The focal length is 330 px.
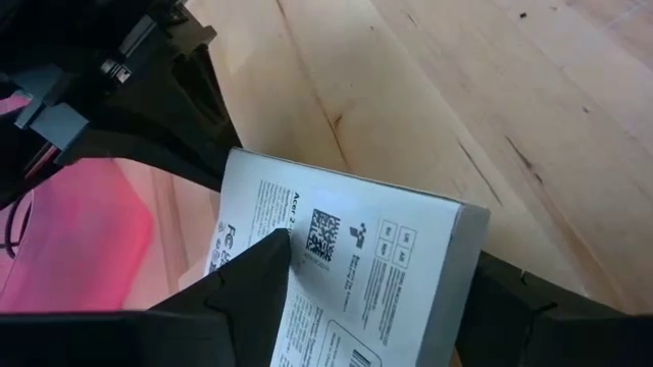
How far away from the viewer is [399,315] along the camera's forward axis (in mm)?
78

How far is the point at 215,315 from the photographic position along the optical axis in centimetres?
5.5

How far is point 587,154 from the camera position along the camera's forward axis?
0.355 ft

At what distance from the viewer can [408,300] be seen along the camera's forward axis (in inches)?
3.01

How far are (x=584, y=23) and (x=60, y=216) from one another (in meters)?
0.264

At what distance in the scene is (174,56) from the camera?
12.7 cm

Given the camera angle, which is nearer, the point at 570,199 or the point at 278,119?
the point at 570,199

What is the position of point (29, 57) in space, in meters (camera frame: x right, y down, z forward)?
(-0.083, -0.036, 0.090)

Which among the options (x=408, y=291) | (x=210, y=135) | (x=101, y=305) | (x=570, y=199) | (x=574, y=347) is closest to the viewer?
(x=574, y=347)

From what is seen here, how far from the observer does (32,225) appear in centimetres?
17.8

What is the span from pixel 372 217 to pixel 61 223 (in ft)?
0.636

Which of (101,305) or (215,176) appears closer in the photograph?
(215,176)

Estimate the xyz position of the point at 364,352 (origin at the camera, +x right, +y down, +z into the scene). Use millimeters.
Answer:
(9, 42, 84)

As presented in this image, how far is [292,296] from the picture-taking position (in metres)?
0.105

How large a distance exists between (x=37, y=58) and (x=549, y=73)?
0.538ft

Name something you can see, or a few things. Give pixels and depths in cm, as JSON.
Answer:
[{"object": "boxed card", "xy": [347, 275], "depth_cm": 9.0}]

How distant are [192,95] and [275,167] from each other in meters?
0.057

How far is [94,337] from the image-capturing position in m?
0.035
